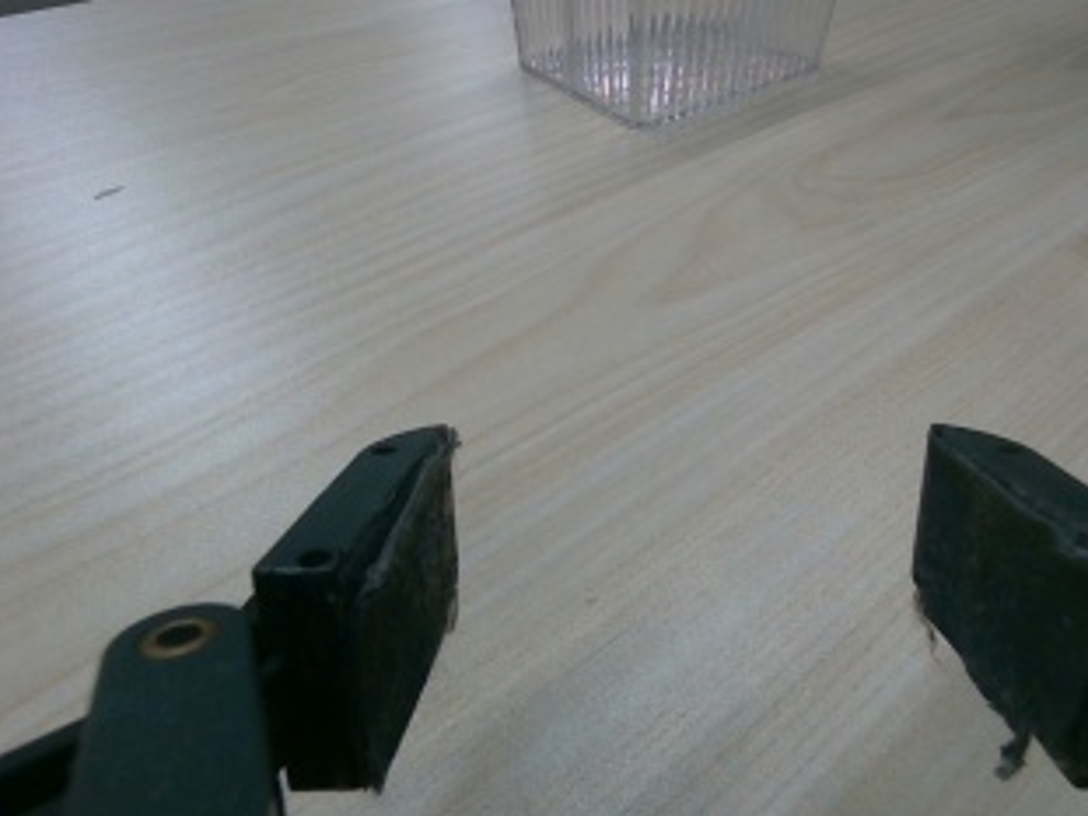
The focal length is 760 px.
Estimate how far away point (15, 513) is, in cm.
14.7
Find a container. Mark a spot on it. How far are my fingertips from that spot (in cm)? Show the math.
Where the fingertips would meet: at (690, 471), depth ≈ 11.4 cm
Container: at (659, 61), depth ≈ 25.1 cm
Forward = object depth − fingertip depth = 25.1 − 11.4 = 13.7 cm
Right of the fingertips ≈ 0.1 cm
Down from the fingertips ≈ -12.6 cm
Straight-line distance = √(forward² + right² + down²) = √(13.7² + 0.1² + (-12.6)²) = 18.6 cm
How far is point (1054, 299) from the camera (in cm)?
20.2
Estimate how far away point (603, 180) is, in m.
0.243
